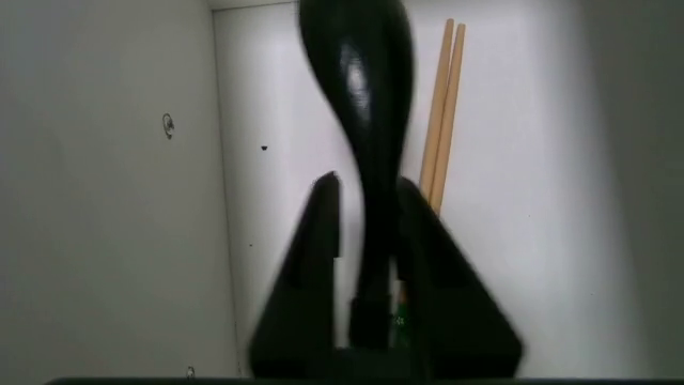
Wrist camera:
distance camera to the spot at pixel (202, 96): 17 cm
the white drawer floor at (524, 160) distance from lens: 18 cm
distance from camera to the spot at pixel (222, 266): 18 cm
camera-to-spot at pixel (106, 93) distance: 11 cm
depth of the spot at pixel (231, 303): 18 cm
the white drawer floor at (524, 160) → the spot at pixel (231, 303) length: 17 cm
